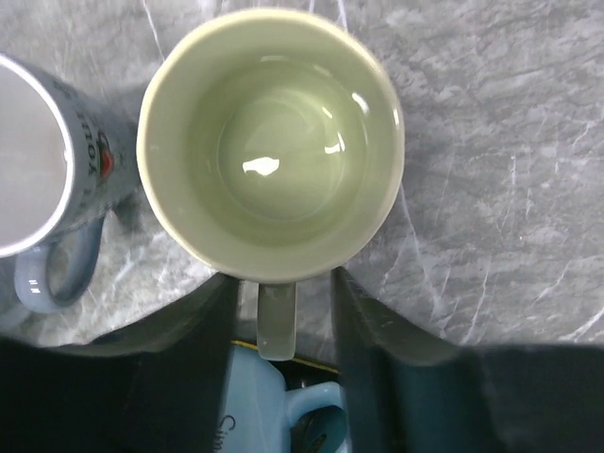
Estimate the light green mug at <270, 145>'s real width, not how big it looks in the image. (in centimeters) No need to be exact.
9
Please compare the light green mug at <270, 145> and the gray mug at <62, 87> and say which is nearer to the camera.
gray mug
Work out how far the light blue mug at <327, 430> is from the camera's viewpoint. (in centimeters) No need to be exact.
18
